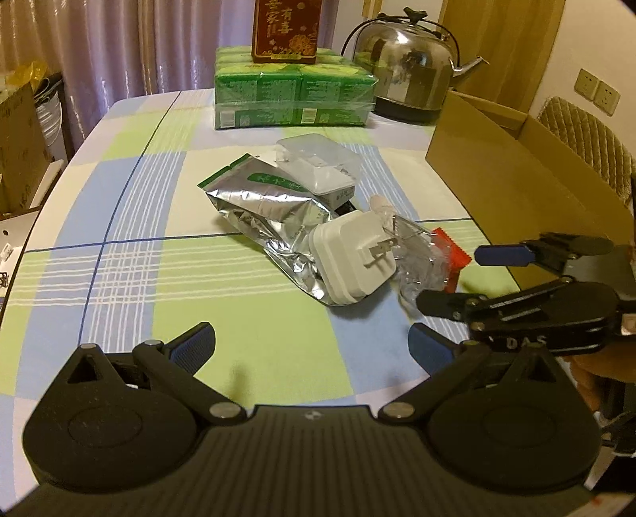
- Give me the range from the camera to the spot at (x=544, y=218). Give it in millimeters. Format: JSON
- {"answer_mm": 244}
- closest to cam between the spot at (x=230, y=265) and the spot at (x=148, y=137)? Format: JSON
- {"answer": "spot at (x=230, y=265)"}
- Estimate the distance between the camera and the spot at (x=363, y=103). Give it in millimeters. Format: JSON
- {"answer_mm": 454}
- How far off is the spot at (x=479, y=76) from whoever took this picture, in millimeters? Format: JSON
- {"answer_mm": 655}
- Give the depth of the spot at (x=231, y=62) relative to the camera. Give it in millimeters. Format: JSON
- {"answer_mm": 408}
- Based on this photo, what's the distance between the spot at (x=363, y=103) and the spot at (x=231, y=62), in millimeters? Format: JSON
- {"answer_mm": 235}
- Tell me how far into the scene the spot at (x=266, y=226) sits, measured from the camera. Give it in millimeters. Format: JSON
- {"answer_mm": 260}
